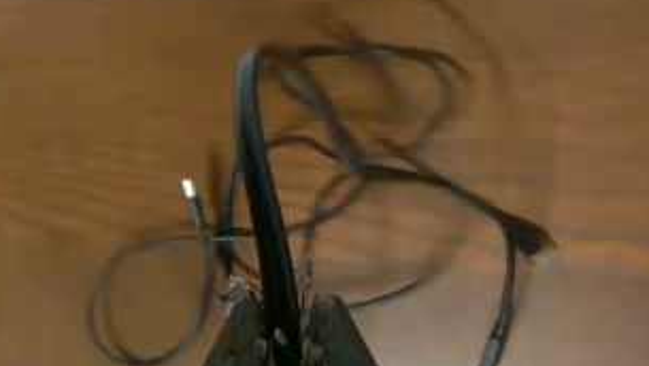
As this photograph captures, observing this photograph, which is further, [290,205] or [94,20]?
[94,20]

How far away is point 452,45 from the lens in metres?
0.449

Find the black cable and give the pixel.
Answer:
(256, 179)

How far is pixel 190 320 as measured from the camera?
1.647 ft

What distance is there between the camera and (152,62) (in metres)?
0.531

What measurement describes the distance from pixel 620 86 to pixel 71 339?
0.430m

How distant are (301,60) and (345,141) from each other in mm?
68

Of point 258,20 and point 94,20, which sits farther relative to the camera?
point 94,20

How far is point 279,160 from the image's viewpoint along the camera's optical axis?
48.6 centimetres

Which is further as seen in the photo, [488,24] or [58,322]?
[58,322]

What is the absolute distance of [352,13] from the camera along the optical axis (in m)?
0.475

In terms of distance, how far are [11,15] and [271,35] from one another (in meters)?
0.263

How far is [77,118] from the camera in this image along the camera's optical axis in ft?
1.816

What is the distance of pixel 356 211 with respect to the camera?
0.464 meters

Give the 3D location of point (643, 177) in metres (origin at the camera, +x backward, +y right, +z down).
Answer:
(-0.406, 0.180, -0.004)

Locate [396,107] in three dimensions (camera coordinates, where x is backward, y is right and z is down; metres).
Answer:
(-0.459, 0.047, -0.051)

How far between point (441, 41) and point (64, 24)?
1.058ft

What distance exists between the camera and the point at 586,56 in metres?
0.420
